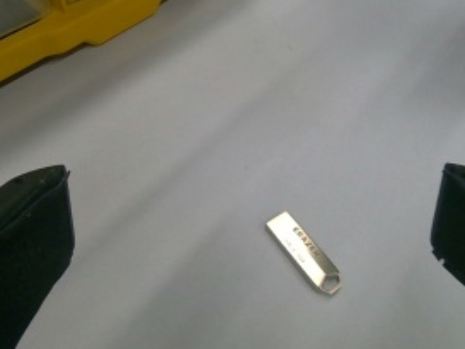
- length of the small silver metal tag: 3.8 centimetres
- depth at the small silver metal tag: 15.5 centimetres
